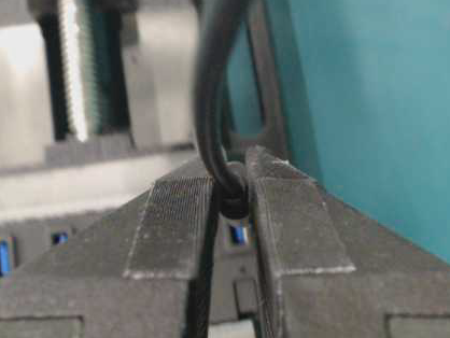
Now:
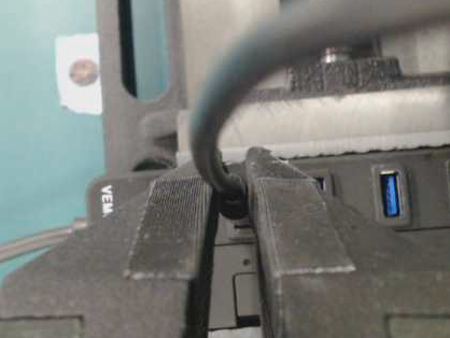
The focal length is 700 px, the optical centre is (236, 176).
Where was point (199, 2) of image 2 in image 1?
out of view
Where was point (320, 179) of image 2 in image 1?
[66, 232]
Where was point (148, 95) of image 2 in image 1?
out of view
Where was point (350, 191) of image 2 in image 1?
hidden
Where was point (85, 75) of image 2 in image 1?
out of view
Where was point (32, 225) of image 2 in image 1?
out of view
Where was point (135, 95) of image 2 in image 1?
out of view
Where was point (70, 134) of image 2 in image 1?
out of view
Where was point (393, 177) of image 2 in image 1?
hidden
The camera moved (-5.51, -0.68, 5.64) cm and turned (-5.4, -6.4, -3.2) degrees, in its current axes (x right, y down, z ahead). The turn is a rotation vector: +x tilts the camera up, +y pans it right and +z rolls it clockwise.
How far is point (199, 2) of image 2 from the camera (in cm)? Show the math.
Same point in image 1: out of view, so can't triangulate
Depth ~ 23.0 cm
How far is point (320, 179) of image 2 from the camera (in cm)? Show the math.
Same point in image 1: (66, 232)
Lens distortion: small
With the camera's turn undone = (66, 232) rotated by (5.4, 6.4, 3.2) degrees = (146, 158)
Parallax in x = 146 - 320 = -174 px
Pixels from centre = 146 - 236 = -90 px
Depth = (focal length * move right - pixels from centre * move ahead) / parallax = (700 * (-5.51) - (-90) * 5.64) / (-174) = (-3857 - (-507.6)) / (-174) = -3349.4 / (-174) = 19.2 cm
